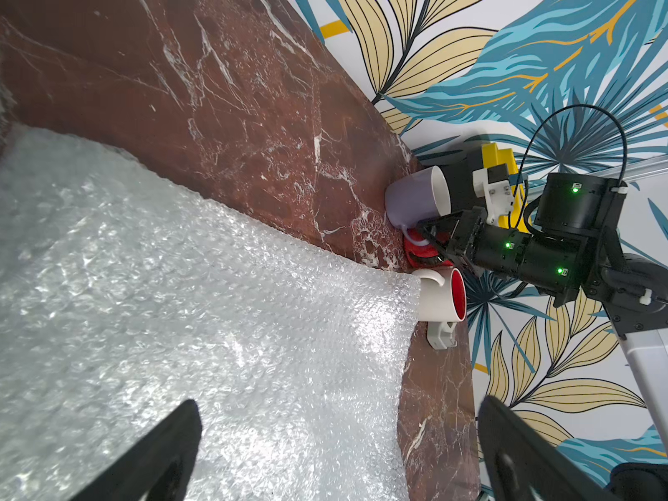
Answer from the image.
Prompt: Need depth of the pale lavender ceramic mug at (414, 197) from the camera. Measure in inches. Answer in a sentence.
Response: The distance from the camera to the pale lavender ceramic mug at (414, 197) is 17.5 inches.

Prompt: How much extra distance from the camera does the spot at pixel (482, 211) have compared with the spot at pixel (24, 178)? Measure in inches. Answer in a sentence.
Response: The depth offset of the spot at pixel (482, 211) relative to the spot at pixel (24, 178) is 9.4 inches.

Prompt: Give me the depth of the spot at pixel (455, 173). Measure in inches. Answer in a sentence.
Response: The spot at pixel (455, 173) has a depth from the camera of 23.3 inches.

